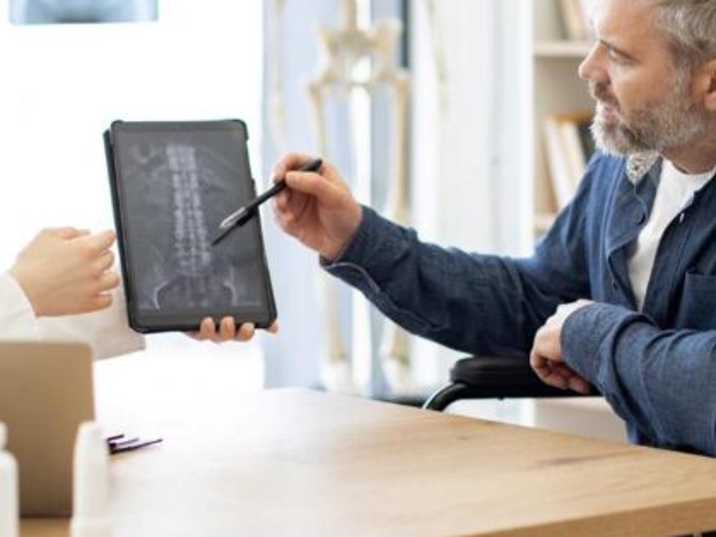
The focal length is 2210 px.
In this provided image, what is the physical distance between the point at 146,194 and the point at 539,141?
106 inches

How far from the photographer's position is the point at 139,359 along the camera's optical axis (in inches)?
191

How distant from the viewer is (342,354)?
188 inches

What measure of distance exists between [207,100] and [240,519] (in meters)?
3.21

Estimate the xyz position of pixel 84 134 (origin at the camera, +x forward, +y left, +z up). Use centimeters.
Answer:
(467, 58, 28)

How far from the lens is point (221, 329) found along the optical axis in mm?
2227

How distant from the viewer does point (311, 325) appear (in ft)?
16.8

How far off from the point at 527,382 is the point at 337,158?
2652 mm

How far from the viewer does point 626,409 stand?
7.43 feet

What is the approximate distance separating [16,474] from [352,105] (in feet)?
11.7

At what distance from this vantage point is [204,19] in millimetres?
4884

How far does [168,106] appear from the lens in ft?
15.9

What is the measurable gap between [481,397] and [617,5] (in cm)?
47

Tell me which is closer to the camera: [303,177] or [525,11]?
[303,177]

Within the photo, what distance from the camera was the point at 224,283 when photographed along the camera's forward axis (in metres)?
2.23

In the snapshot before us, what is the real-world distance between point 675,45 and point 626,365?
0.36 m

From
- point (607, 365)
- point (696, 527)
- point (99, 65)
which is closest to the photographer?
point (696, 527)

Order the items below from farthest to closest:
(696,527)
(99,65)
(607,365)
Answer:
1. (99,65)
2. (607,365)
3. (696,527)

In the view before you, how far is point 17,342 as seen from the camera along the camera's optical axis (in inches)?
66.5

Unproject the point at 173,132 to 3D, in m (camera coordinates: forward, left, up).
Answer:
(2.26, 0.19, 0.14)

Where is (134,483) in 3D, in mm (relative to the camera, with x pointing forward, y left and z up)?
(1929, 196, -188)

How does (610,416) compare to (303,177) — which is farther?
(610,416)
